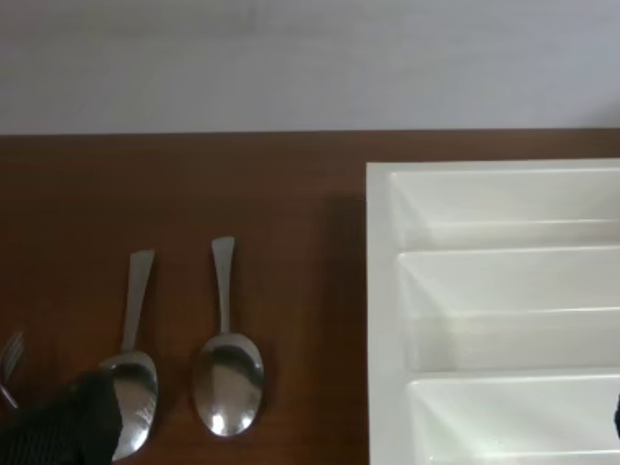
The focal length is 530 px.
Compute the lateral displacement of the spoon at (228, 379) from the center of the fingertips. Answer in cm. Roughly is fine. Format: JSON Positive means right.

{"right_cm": -8}

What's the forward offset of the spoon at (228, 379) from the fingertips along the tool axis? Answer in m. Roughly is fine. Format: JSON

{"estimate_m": 0.15}

